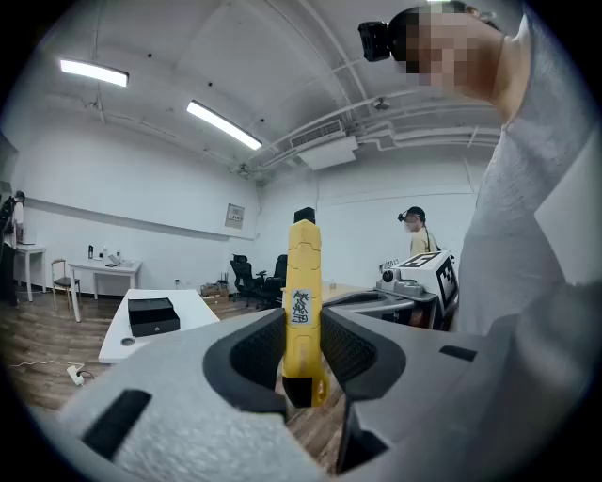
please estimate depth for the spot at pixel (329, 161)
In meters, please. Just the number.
2.294
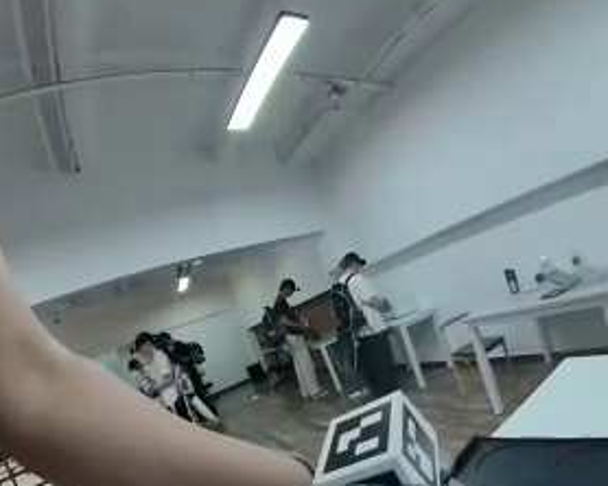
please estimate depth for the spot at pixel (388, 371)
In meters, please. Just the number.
3.068
